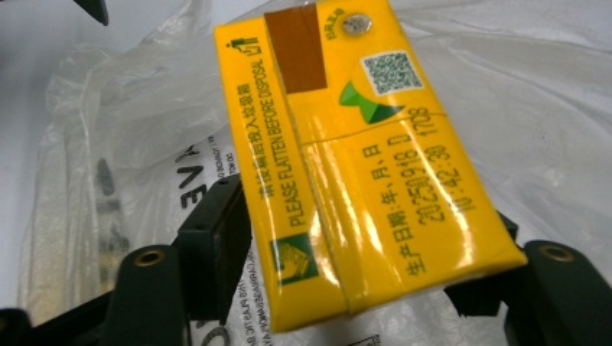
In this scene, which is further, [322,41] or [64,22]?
[64,22]

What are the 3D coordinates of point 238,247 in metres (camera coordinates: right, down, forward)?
(-0.017, 0.019, 0.082)

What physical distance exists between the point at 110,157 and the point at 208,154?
47 millimetres

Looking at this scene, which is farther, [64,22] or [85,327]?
[64,22]

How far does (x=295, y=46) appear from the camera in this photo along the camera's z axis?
0.06m

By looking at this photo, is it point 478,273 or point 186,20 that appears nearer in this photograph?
point 478,273

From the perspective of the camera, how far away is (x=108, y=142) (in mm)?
145

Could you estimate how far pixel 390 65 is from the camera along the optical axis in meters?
0.06

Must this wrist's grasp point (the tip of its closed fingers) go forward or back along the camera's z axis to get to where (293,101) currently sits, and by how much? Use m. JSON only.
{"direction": "back", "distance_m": 0.054}

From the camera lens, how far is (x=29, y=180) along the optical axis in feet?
0.58

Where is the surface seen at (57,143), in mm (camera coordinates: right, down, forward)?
(-109, -13, 137)

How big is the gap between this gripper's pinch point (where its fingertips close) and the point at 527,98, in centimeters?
9.1

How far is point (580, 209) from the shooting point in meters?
0.15

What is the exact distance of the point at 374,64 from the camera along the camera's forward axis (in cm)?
6.1

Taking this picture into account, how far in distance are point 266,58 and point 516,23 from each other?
0.22m

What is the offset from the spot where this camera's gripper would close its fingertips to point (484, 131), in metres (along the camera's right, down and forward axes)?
(0.073, -0.026, 0.031)

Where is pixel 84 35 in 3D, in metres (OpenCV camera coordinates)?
(-0.158, -0.099, 0.223)

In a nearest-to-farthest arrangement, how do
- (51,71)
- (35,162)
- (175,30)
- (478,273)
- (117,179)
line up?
(478,273) < (175,30) < (117,179) < (35,162) < (51,71)

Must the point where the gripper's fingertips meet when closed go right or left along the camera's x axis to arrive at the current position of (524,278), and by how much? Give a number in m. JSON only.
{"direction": "right", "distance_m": 0.032}

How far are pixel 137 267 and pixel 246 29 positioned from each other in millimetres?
53

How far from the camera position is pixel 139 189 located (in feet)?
0.55

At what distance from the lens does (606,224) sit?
14.6 cm

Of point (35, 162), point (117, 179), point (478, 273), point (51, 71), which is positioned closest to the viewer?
point (478, 273)

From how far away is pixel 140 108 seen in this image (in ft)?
0.48

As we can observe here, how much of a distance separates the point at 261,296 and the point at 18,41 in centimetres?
25.1

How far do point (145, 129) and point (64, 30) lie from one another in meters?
0.14
